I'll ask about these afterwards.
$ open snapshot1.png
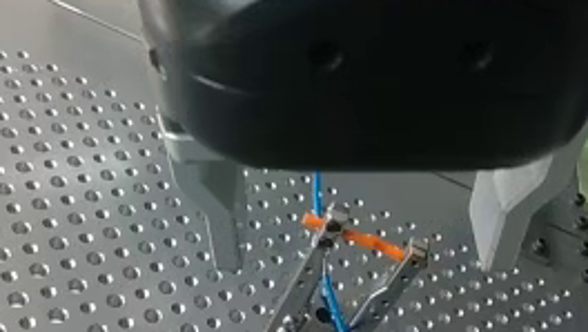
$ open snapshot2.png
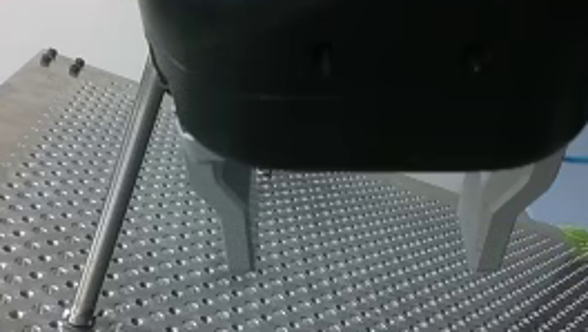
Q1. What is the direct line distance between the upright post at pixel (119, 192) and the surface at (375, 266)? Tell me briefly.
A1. About 29.3 centimeters apart.

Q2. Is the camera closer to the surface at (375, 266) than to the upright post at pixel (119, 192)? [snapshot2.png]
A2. no

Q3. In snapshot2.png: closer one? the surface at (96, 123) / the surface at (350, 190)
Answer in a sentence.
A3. The nearer one is the surface at (96, 123).

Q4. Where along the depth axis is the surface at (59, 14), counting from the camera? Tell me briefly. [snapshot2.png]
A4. Roughly 120.2 centimeters.

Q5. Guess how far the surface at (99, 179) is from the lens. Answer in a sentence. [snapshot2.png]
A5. The surface at (99, 179) sits about 53.1 centimeters away.

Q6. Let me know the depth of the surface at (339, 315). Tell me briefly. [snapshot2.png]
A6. Looks like 47.5 centimeters.

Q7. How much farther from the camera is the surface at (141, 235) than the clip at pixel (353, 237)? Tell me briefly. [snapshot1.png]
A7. Around 17.7 centimeters, I think.

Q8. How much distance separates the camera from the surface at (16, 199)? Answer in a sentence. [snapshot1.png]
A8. Its depth is about 36.7 centimeters.

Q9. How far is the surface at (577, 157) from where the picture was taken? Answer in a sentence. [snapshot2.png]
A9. It's about 121.6 centimeters away.

